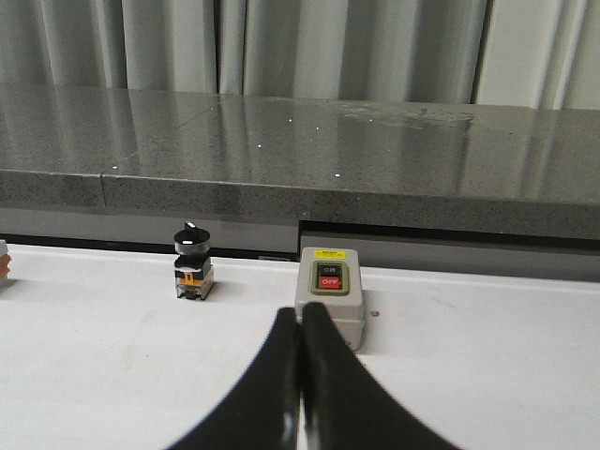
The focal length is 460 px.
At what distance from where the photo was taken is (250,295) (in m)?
0.472

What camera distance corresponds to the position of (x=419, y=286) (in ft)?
1.629

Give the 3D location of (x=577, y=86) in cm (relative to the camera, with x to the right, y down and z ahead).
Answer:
(60.6, -27.5, 100.5)

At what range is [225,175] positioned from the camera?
20.74 inches

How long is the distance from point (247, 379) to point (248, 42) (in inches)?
42.26

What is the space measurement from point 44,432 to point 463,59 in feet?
3.358

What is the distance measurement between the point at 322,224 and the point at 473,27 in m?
0.722

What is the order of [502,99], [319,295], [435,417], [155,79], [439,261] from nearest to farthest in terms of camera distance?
1. [435,417]
2. [319,295]
3. [439,261]
4. [502,99]
5. [155,79]

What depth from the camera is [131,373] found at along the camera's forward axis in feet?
1.203

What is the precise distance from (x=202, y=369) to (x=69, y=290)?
7.50 inches

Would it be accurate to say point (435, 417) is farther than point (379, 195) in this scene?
No

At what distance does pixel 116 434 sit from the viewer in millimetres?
314

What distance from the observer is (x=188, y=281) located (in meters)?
0.452

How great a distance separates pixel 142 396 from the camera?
345 mm

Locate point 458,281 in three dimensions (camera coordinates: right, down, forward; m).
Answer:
(0.178, 0.074, 0.510)

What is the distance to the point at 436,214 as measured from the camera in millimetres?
491

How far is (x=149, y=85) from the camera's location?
1143 millimetres

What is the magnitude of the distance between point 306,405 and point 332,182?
433mm

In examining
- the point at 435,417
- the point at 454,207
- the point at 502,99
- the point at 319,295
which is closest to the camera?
the point at 435,417

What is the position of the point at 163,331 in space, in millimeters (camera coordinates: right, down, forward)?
(-120, 105, 416)

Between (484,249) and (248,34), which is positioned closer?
(484,249)

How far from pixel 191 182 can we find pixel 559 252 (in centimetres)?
40.7

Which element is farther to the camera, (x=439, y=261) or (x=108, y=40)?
(x=108, y=40)
